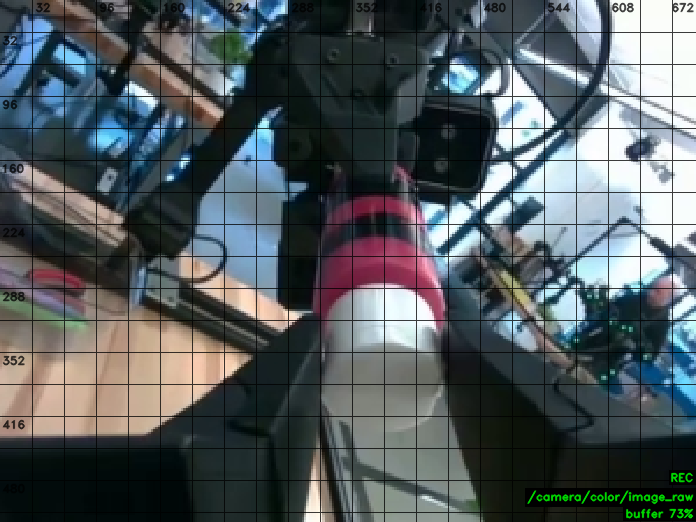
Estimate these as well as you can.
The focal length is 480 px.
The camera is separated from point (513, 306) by 383.8 cm.
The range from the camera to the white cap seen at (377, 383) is 10.0 cm.
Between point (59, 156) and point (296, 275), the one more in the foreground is point (296, 275).
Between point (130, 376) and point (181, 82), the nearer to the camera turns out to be point (130, 376).
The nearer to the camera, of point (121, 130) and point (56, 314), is point (56, 314).
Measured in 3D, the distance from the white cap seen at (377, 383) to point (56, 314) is 54.5 cm.
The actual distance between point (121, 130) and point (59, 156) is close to 60.9 cm.
